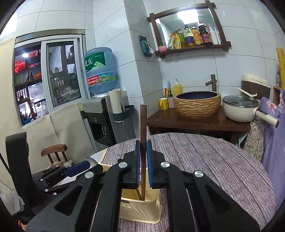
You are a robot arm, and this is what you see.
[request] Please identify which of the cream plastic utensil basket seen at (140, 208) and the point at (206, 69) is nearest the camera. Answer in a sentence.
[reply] Of the cream plastic utensil basket seen at (140, 208) and the point at (206, 69), the camera is closer to the cream plastic utensil basket seen at (140, 208).
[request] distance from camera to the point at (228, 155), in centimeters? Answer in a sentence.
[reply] Seen from the camera, the point at (228, 155) lies at a depth of 30.7 cm.
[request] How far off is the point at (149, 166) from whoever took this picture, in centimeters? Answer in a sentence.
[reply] The z-distance from the camera to the point at (149, 166) is 7.9 cm.
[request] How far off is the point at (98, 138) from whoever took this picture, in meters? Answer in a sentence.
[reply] The point at (98, 138) is at a depth of 1.001 m.
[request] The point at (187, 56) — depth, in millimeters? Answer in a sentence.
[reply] The estimated depth of the point at (187, 56) from the camera is 887 mm.
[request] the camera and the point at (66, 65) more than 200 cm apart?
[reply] Nope
